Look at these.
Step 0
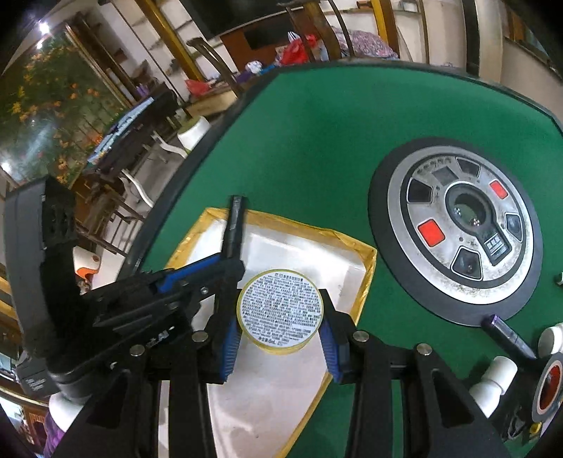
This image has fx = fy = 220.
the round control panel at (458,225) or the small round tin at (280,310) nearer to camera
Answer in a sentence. Out of the round control panel at (458,225) and the small round tin at (280,310), closest to the camera is the small round tin.
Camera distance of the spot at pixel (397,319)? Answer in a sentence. The distance from the camera to the spot at pixel (397,319) is 5.8 inches.
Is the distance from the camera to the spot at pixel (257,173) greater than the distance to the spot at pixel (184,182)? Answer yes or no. no
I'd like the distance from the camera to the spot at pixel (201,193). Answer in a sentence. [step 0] The camera's distance to the spot at pixel (201,193) comes out to 12.0 inches.
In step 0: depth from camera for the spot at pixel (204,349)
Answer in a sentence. The scene depth at the spot at pixel (204,349) is 2.6 inches.
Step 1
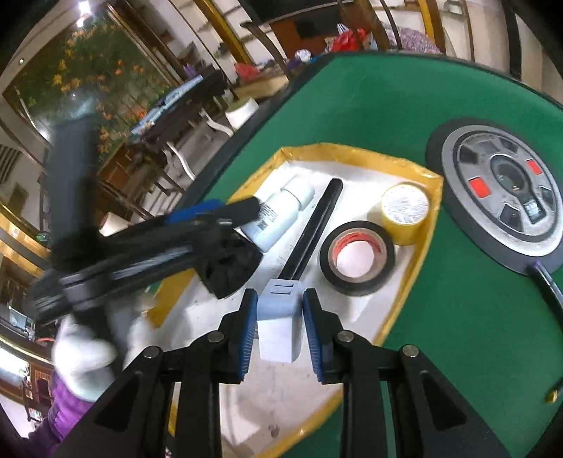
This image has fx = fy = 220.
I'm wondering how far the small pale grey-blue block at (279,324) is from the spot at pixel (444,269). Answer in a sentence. Measured in 3D, the distance from the spot at pixel (444,269) to the small pale grey-blue block at (279,324) is 5.3 inches.
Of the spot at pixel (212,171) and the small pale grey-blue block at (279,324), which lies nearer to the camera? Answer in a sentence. Of the two, the spot at pixel (212,171) and the small pale grey-blue block at (279,324), the one nearest the camera is the small pale grey-blue block at (279,324).
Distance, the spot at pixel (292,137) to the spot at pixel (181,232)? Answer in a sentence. Taking depth into account, the spot at pixel (292,137) and the spot at pixel (181,232) are 9.7 inches apart.
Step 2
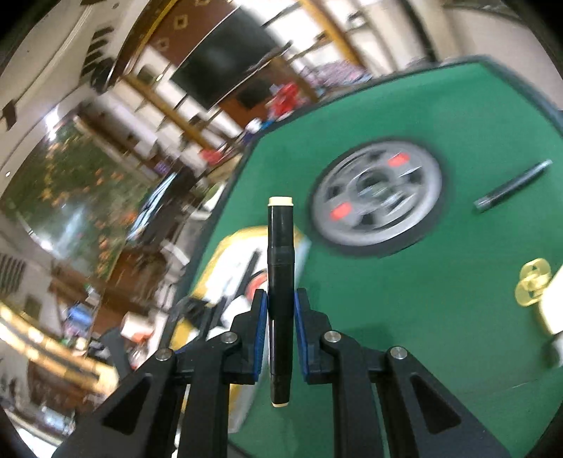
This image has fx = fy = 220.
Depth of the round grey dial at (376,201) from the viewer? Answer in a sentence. From the lens, the round grey dial at (376,201) is about 10.8 inches away.
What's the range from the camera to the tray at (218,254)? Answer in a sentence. Looking through the camera, the tray at (218,254) is about 15.9 inches away.
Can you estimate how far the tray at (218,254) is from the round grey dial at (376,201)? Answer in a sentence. Measured point to point, the round grey dial at (376,201) and the tray at (218,254) are 11.6 inches apart.
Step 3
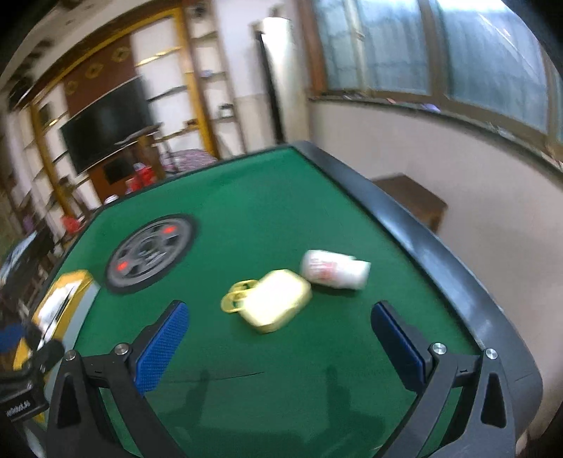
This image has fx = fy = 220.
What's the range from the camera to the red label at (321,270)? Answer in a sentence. Seen from the camera, the red label at (321,270) lies at a depth of 8.3 inches.
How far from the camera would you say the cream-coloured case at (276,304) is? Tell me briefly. The depth of the cream-coloured case at (276,304) is 7.7 inches.
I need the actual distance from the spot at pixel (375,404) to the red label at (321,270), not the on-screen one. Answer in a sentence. The straight-line distance between the spot at pixel (375,404) and the red label at (321,270) is 5.4 inches.
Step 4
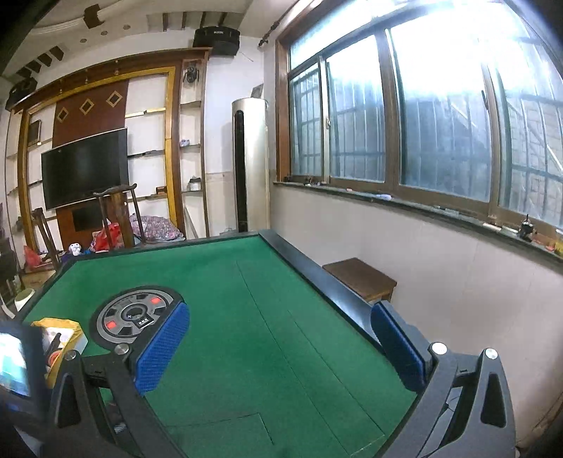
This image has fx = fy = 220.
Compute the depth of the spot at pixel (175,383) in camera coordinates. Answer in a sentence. The image puts the spot at pixel (175,383) at a depth of 8.8 inches.
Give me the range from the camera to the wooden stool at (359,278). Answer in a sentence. The wooden stool at (359,278) is at a depth of 42.2 inches.
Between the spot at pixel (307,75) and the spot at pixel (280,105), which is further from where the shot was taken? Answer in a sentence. As for the spot at pixel (280,105) and the spot at pixel (307,75), the farther away is the spot at pixel (280,105).
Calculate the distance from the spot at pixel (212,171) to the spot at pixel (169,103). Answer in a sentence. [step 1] As the crow flies, the spot at pixel (212,171) to the spot at pixel (169,103) is 60.1 inches.
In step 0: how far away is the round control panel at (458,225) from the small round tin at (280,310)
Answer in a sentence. As the crow flies, the small round tin at (280,310) to the round control panel at (458,225) is 7.5 inches.
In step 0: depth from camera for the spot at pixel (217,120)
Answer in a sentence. The image puts the spot at pixel (217,120) at a depth of 16.7 inches.
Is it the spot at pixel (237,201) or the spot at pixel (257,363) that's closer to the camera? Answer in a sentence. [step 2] The nearer to the camera, of the spot at pixel (237,201) and the spot at pixel (257,363), is the spot at pixel (257,363).
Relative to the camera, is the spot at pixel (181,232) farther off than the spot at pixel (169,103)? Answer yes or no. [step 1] no
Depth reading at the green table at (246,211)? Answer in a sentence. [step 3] Looking through the camera, the green table at (246,211) is about 15.5 inches away.
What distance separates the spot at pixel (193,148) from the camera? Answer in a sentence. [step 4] Measured from the camera, the spot at pixel (193,148) is 81.1 inches away.
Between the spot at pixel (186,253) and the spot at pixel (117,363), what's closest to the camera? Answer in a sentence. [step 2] Between the spot at pixel (186,253) and the spot at pixel (117,363), the one more in the foreground is the spot at pixel (117,363).
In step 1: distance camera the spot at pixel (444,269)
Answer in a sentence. The range from the camera to the spot at pixel (444,269) is 5.3 inches.
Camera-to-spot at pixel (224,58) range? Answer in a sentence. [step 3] Relative to the camera, the spot at pixel (224,58) sits at a depth of 59.1 inches.
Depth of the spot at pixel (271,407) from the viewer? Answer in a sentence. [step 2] The range from the camera to the spot at pixel (271,407) is 8.0 inches.
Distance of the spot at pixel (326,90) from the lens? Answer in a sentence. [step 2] The image puts the spot at pixel (326,90) at a depth of 54.3 inches.
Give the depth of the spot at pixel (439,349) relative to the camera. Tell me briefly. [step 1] The depth of the spot at pixel (439,349) is 4.3 inches.
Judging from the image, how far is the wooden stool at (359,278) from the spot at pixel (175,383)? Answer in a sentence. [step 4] The distance separating the wooden stool at (359,278) and the spot at pixel (175,383) is roughly 40.1 inches.
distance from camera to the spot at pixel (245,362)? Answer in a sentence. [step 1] From where the picture was taken, the spot at pixel (245,362) is about 2.8 inches away.
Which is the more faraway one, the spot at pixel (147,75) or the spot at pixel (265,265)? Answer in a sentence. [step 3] Between the spot at pixel (265,265) and the spot at pixel (147,75), the one that lies farther from the camera is the spot at pixel (147,75).
